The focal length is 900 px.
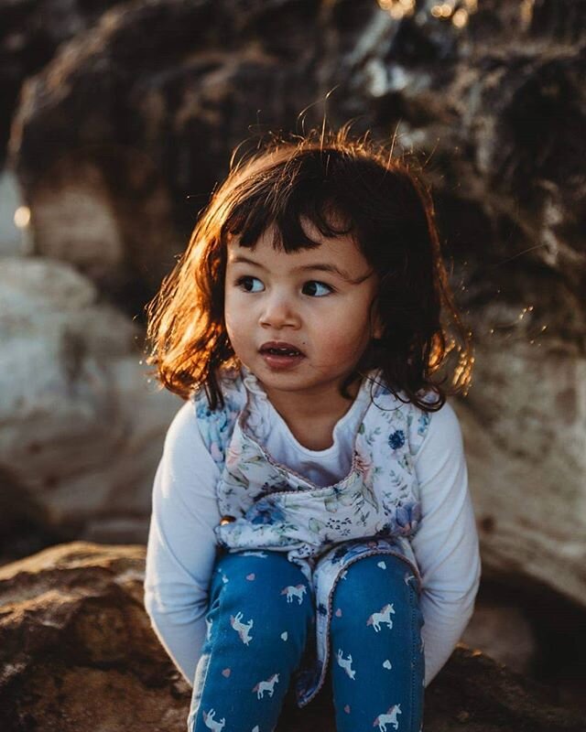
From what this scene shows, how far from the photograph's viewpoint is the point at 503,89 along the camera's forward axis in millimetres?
2395

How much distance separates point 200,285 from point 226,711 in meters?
0.90

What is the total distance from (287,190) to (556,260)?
3.17 ft

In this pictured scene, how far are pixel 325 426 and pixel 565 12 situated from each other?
4.19 ft

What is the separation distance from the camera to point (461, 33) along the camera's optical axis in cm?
275

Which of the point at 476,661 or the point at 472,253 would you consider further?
the point at 472,253

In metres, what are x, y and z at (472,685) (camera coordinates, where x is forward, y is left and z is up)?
(2.06, -0.41, -0.73)

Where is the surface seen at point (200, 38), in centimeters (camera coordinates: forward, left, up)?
(385, 39, 140)

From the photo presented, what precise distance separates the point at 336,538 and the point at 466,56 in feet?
5.20

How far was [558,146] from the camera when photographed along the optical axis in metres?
2.29

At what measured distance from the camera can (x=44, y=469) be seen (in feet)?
11.7

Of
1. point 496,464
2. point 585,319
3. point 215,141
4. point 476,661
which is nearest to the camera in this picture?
point 476,661

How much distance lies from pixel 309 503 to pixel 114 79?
2.59 m

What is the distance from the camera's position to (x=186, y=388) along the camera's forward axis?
2.08 meters

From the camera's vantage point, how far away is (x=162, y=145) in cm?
375

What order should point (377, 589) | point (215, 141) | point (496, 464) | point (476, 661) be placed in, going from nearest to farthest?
1. point (377, 589)
2. point (476, 661)
3. point (496, 464)
4. point (215, 141)

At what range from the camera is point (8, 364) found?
11.7ft

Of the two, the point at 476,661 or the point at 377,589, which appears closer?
the point at 377,589

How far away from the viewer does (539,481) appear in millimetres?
2881

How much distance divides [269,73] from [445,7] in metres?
0.86

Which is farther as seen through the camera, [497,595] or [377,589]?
[497,595]

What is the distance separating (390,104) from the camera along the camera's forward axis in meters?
2.99

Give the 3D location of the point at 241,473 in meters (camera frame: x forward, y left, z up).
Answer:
(1.91, 0.11, -0.23)
